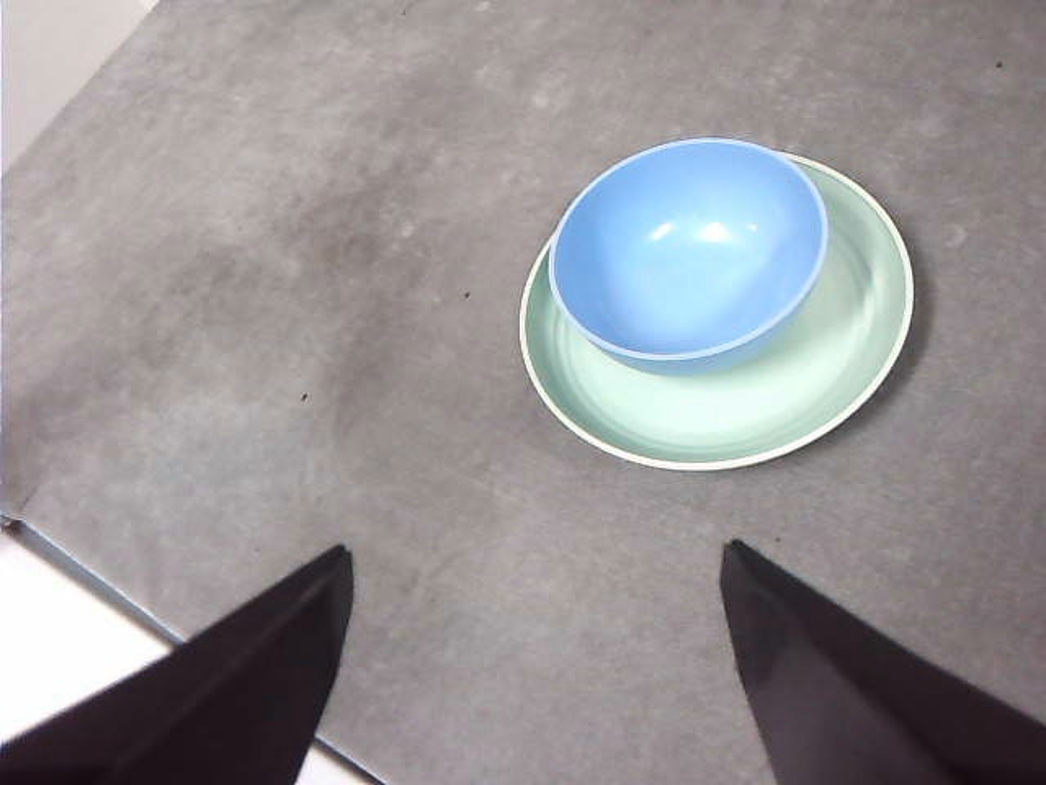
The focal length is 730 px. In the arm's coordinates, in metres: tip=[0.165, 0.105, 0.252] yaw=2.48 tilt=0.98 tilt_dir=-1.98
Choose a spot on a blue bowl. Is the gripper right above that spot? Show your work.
Blue bowl: pixel (688, 252)
Spot straight below the gripper: (726, 746)
Gap right in the picture ≈ 0.012 m, ignoring height (the point only appears left of the landing spot because of the viewpoint)
Gap up in the picture ≈ 0.261 m
Picture right, in the arm's axes = (cos(yaw), sin(yaw)) = (cos(2.48), sin(2.48)) = (-0.789, 0.614)
Picture up, in the arm's axes = (-sin(yaw), cos(yaw)) = (-0.614, -0.789)
Move = gap right · picture right + gap up · picture up = 0.012 · (-0.789, 0.614) + 0.261 · (-0.614, -0.789) = (-0.170, -0.199) m
Goal = tip + move = (0.165, 0.105) + (-0.170, -0.199) = (-0.005, -0.094) m
Distance to move = √((-0.170)² + (-0.199)²) = 0.262 m
Lined up (within 0.02 m)? 0.262 ≥ 0.02, so no
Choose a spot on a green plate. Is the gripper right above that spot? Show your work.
Green plate: pixel (742, 416)
Spot straight below the gripper: (726, 746)
Gap right in the picture ≈ 0.029 m
Gap up in the picture ≈ 0.149 m
Picture right, in the arm's axes = (cos(yaw), sin(yaw)) = (cos(2.48), sin(2.48)) = (-0.789, 0.614)
Picture up, in the arm's axes = (-sin(yaw), cos(yaw)) = (-0.614, -0.789)
Move = gap right · picture right + gap up · picture up = 0.029 · (-0.789, 0.614) + 0.149 · (-0.614, -0.789) = (-0.114, -0.100) m
Goal = tip + move = (0.165, 0.105) + (-0.114, -0.100) = (0.051, 0.005) m
Distance to move = √((-0.114)² + (-0.100)²) = 0.152 m
Lined up (within 0.02 m)? 0.152 ≥ 0.02, so no
